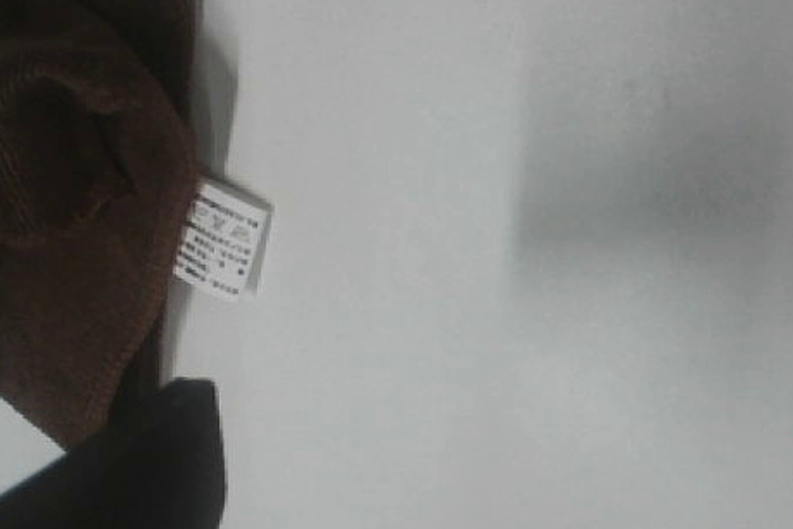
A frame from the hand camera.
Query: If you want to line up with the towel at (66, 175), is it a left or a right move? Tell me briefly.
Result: My answer: left.
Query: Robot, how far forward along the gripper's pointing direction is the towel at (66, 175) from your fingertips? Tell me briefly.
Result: Approximately 10.5cm.
